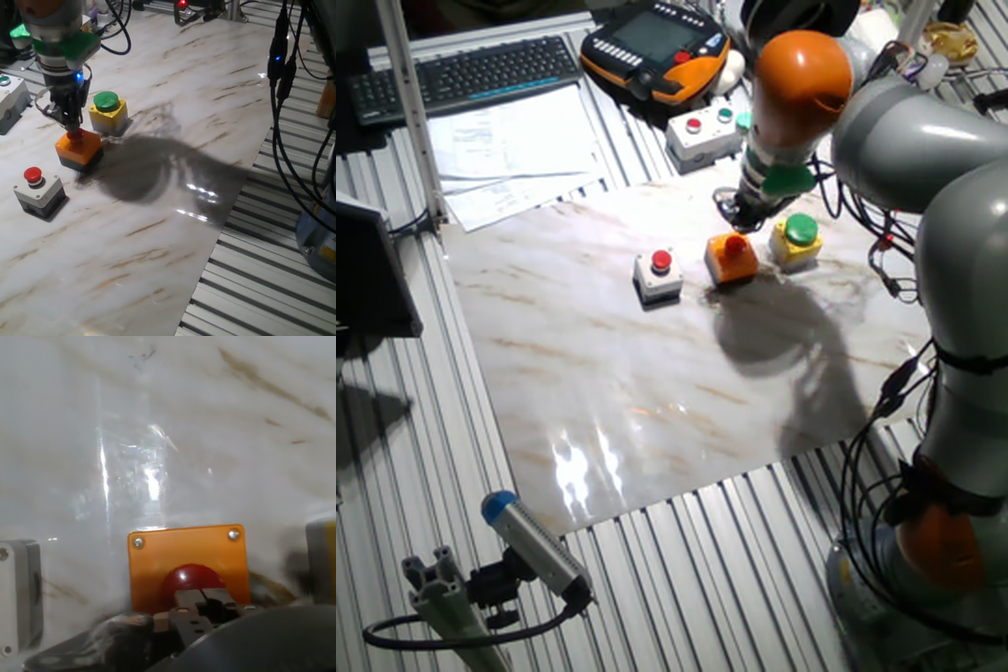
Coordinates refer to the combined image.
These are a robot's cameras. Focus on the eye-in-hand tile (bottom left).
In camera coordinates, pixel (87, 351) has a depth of 32.1 cm.
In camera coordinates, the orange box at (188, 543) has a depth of 26.1 cm.
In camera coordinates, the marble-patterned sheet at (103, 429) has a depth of 32.1 cm.
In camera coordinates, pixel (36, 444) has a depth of 31.8 cm.
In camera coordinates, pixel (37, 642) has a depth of 31.4 cm.
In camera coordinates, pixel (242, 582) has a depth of 26.2 cm.
